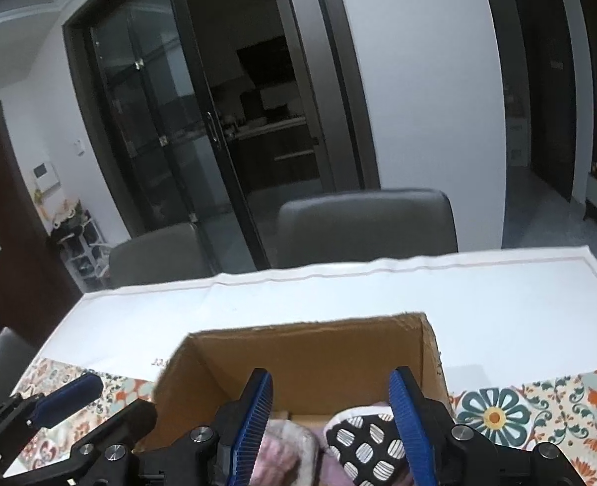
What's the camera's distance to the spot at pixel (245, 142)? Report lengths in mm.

3304 millimeters.

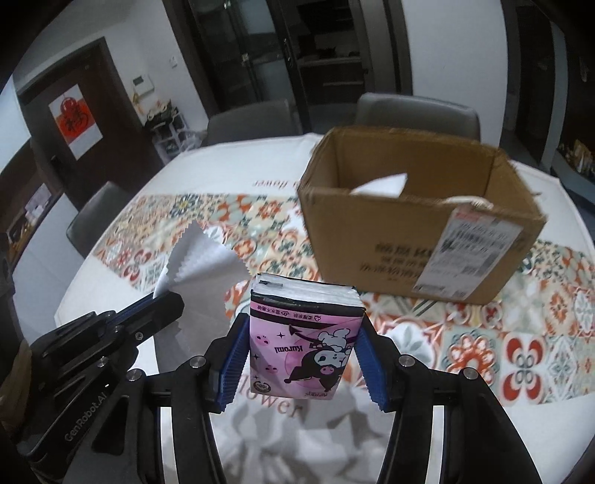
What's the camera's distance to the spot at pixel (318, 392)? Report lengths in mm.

112 millimeters.

